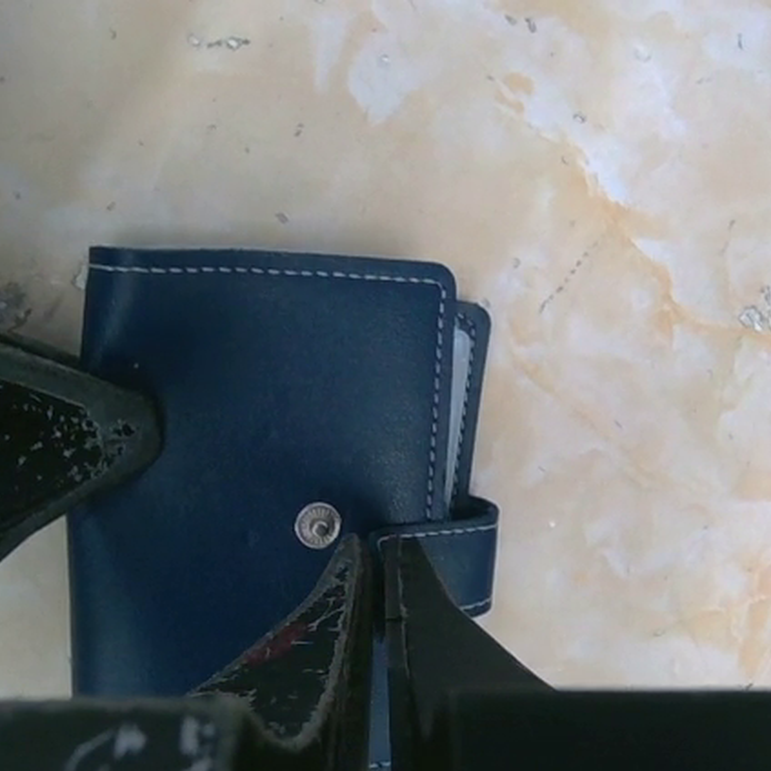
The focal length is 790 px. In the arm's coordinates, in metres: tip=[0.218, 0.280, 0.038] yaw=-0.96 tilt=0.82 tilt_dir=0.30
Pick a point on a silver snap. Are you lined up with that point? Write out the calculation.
Silver snap: pixel (319, 522)
Going straight down, the gripper lands at: (352, 523)
Gap right in the picture ≈ -0.011 m
Gap up in the picture ≈ 0.004 m
Picture right, in the arm's axes = (cos(yaw), sin(yaw)) = (cos(-0.96), sin(-0.96)) = (0.574, -0.819)
Picture up, in the arm's axes = (-sin(yaw), cos(yaw)) = (0.819, 0.574)
Move = gap right × picture right + gap up × picture up = -0.011 × (0.574, -0.819) + 0.004 × (0.819, 0.574) = (-0.003, 0.011) m
Target = tip + move = (0.218, 0.280) + (-0.003, 0.011) = (0.215, 0.291) m
Length of the move = √((-0.003)² + 0.011²) = 0.011 m
Lined up (within 0.02 m)? 0.011 < 0.02, so yes
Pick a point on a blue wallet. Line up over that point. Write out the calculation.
Blue wallet: pixel (302, 355)
Going straight down, the gripper lands at: (352, 523)
Gap right in the picture ≈ -0.014 m
Gap up in the picture ≈ 0.037 m
Picture right, in the arm's axes = (cos(yaw), sin(yaw)) = (cos(-0.96), sin(-0.96)) = (0.574, -0.819)
Picture up, in the arm's axes = (-sin(yaw), cos(yaw)) = (0.819, 0.574)
Move = gap right × picture right + gap up × picture up = -0.014 × (0.574, -0.819) + 0.037 × (0.819, 0.574) = (0.022, 0.033) m
Target = tip + move = (0.218, 0.280) + (0.022, 0.033) = (0.240, 0.313) m
Length of the move = √(0.022² + 0.033²) = 0.040 m
Lined up to begin with (within 0.02 m)? 0.040 ≥ 0.02, so no
